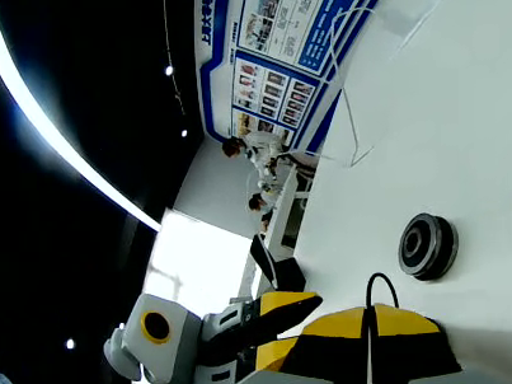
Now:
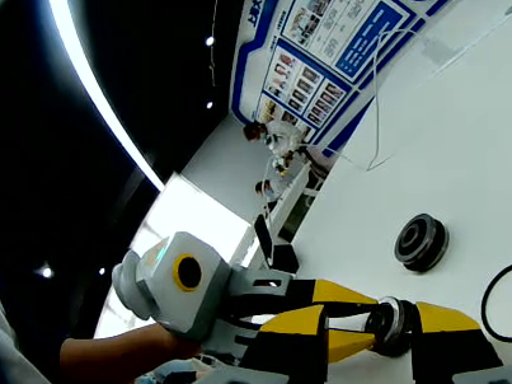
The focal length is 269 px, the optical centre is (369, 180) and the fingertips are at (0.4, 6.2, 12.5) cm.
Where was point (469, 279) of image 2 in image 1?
[489, 282]
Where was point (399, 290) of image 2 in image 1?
[414, 303]
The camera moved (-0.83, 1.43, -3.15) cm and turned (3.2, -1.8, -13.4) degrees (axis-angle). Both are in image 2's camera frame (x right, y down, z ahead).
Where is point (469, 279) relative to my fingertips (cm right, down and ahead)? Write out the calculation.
Same point in image 1: (489, 282)
Lens distortion: too large to triangulate
Estimated depth ≈ 14.8 cm
Right of the camera ≈ 6.1 cm
Down from the camera ≈ 6.0 cm
Offset = (right, down, depth) - fingertips = (6.1, 6.0, 14.8) - (0.4, 6.2, 12.5) = (5.7, -0.2, 2.3) cm
Between the fingers? no
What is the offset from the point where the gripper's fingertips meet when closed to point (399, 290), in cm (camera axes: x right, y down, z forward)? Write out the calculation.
Same point in image 1: (414, 303)
Lens distortion: too large to triangulate
Estimated depth ≈ 20.0 cm
Right of the camera ≈ 2.4 cm
Down from the camera ≈ 8.7 cm
Offset = (right, down, depth) - fingertips = (2.4, 8.7, 20.0) - (0.4, 6.2, 12.5) = (2.0, 2.5, 7.5) cm
Between the fingers? no
